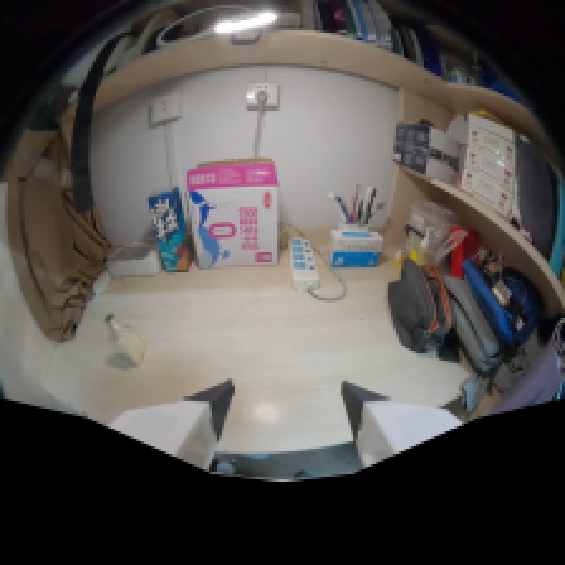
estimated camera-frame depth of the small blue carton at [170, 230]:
50 cm
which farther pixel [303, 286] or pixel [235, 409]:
pixel [303, 286]
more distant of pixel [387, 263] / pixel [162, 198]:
pixel [387, 263]
